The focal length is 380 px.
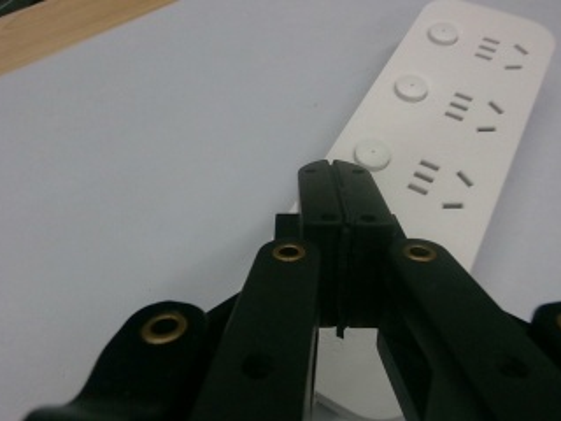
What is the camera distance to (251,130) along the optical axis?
20.6cm

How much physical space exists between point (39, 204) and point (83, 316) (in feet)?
0.221

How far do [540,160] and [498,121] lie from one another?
0.046m

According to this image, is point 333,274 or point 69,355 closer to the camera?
point 333,274

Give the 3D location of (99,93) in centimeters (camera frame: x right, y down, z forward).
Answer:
(-10.7, -6.9, 23.1)

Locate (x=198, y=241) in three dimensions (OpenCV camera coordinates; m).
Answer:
(-0.037, 0.014, 0.177)

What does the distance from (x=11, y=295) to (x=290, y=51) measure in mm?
193

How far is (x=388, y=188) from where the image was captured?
0.146m

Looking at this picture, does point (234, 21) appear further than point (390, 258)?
Yes

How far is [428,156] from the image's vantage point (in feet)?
0.496

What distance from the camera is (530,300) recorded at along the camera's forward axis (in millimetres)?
150

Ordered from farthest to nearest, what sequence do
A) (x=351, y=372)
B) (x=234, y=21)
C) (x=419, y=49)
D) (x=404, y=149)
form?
(x=234, y=21)
(x=419, y=49)
(x=404, y=149)
(x=351, y=372)

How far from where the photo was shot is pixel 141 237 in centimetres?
18.1

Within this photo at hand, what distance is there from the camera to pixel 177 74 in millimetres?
233

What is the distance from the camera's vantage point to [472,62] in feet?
0.571

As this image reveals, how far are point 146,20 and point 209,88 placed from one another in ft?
0.275

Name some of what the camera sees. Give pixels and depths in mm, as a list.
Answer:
- round button (374,155): 153 mm

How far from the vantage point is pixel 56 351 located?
0.522ft
